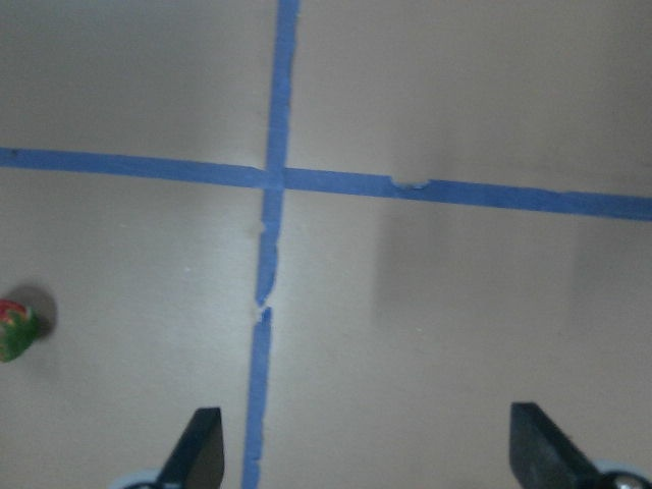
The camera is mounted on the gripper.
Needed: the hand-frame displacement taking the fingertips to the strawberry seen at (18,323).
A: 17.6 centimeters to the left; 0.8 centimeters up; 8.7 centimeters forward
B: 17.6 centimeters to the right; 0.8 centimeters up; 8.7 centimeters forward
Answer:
A
